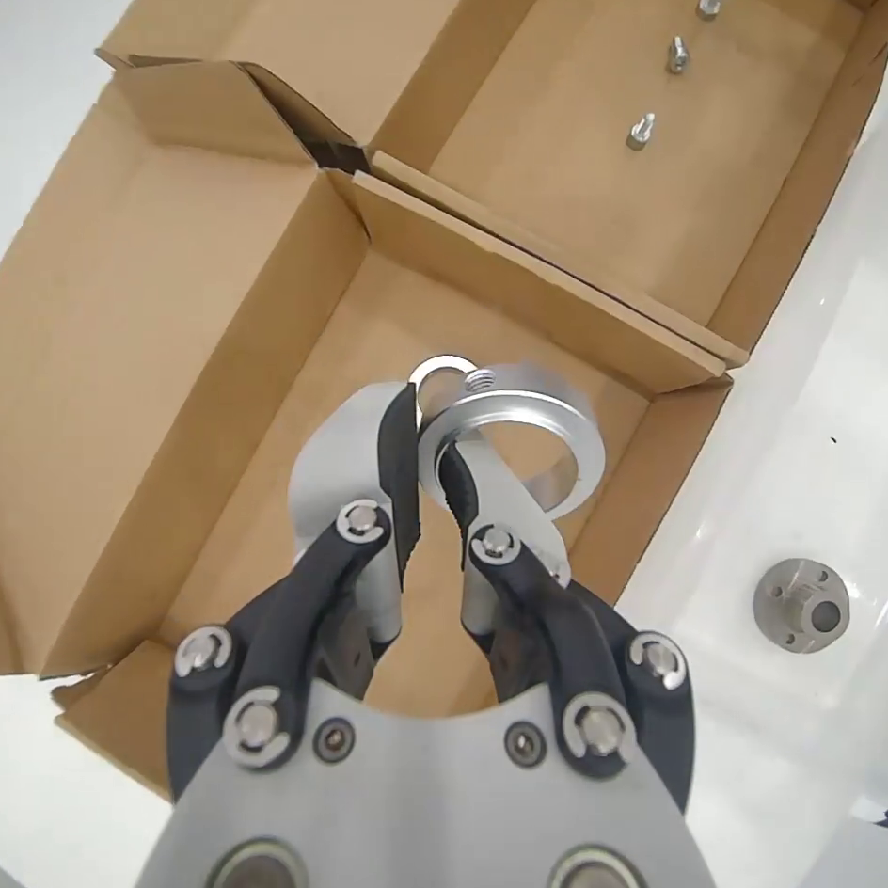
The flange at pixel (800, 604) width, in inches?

roughly 2.0 inches

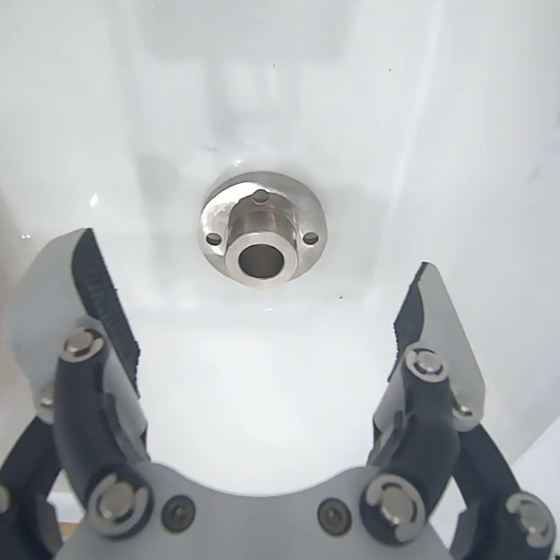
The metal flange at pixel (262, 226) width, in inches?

roughly 2.2 inches

